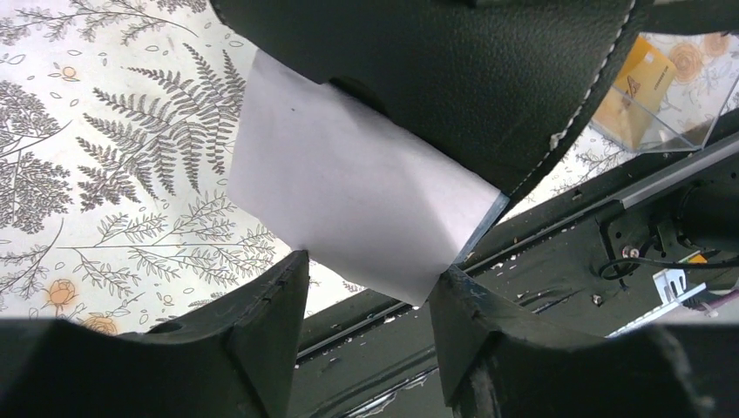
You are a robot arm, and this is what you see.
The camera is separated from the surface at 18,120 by 10.3 inches.
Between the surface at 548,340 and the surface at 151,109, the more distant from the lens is the surface at 151,109.
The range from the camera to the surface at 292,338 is 4.8 inches.
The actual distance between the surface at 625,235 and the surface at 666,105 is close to 5.2 inches.
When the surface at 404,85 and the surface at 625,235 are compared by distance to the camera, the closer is the surface at 404,85.
